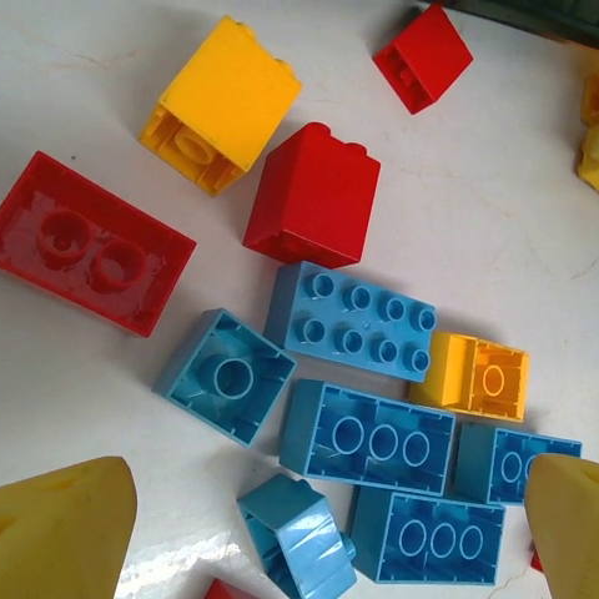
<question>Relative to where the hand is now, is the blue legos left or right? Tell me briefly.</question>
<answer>My answer: right.</answer>
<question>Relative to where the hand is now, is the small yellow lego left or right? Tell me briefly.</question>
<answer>My answer: right.</answer>
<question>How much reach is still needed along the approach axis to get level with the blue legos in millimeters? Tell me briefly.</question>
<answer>67 millimeters.</answer>
